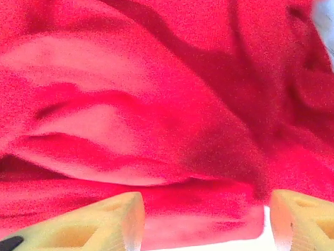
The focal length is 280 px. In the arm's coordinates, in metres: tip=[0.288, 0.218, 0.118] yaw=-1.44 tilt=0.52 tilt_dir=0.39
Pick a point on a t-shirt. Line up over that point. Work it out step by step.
T-shirt: pixel (209, 212)
Going straight down, the gripper lands at: (220, 172)
Error right in the picture ~ -0.007 m
Error up in the picture ~ -0.020 m
Picture right, in the arm's axes = (cos(yaw), sin(yaw)) = (cos(-1.44), sin(-1.44)) = (0.130, -0.991)
Picture up, in the arm's axes = (-sin(yaw), cos(yaw)) = (0.991, 0.130)
Move = error right * picture right + error up * picture up = -0.007 * (0.130, -0.991) + (-0.020) * (0.991, 0.130) = (-0.021, 0.004) m
Target = tip + move = (0.288, 0.218) + (-0.021, 0.004) = (0.267, 0.222) m
Distance to move = sqrt((-0.021)**2 + 0.004**2) = 0.021 m
Lined up before the move (within 0.02 m)? 0.021 >= 0.02, so no
